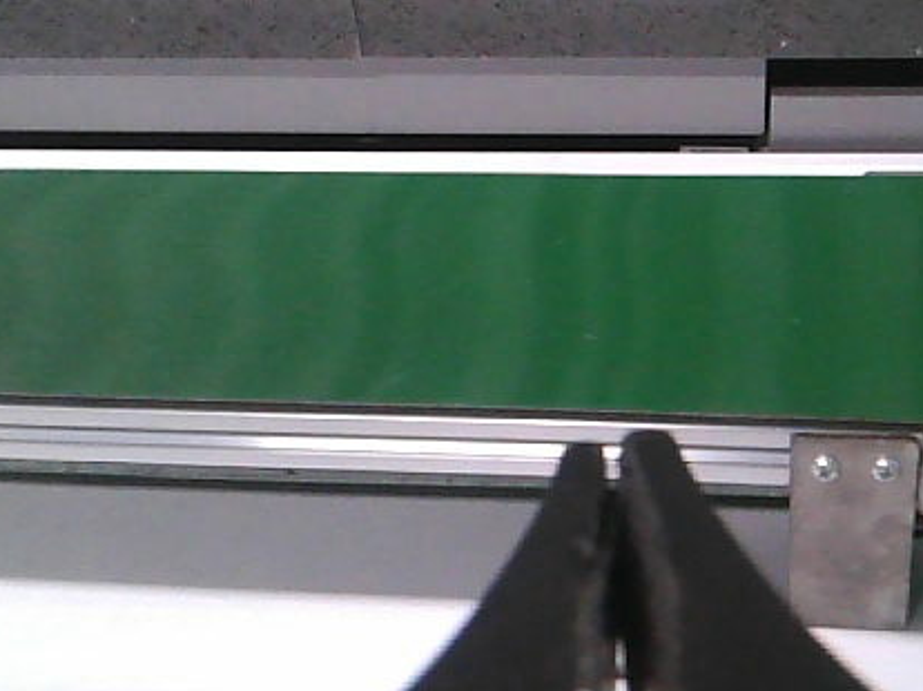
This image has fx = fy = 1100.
How much farther forward along the tool axis is the metal bracket located at (850, 480) than the fingertips? Reply in plain English.

Roughly 6.2 inches.

How far laterally do the gripper fingers have to travel to be aligned with the metal bracket located at (850, 480)? Reply in plain English.

It comes to 2.4 inches right.

